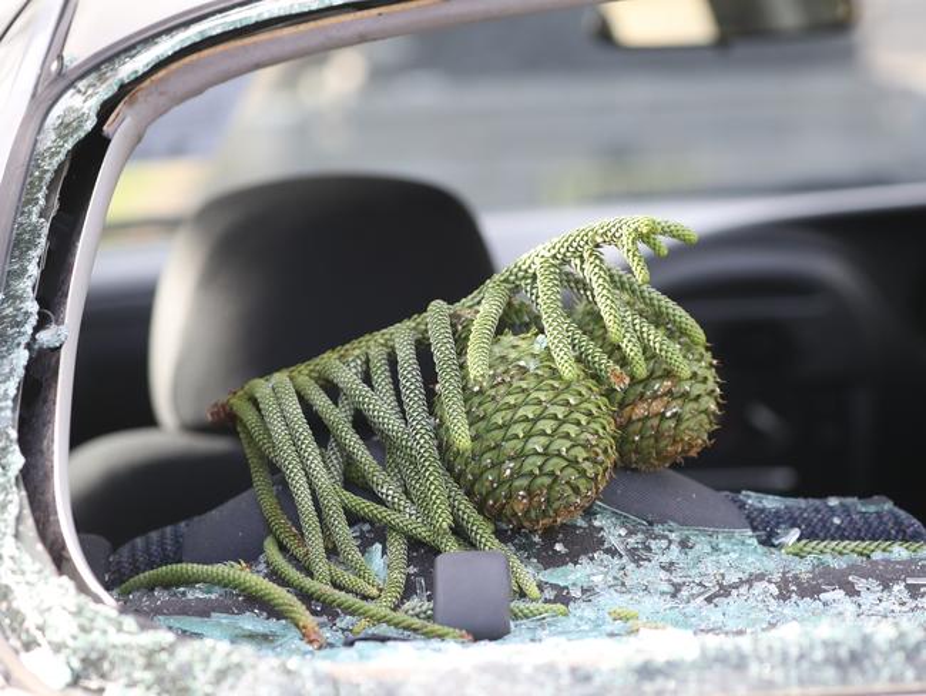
### Is the car seat located at (264,324) set back farther from the camera than the spiky foliage?
yes

### How far from the car seat located at (264,324) is the spiky foliage located at (466,414) (meters)?
0.66

### How far is the green pine cone located at (533,438) from where the picture was taken (meters)?
1.27

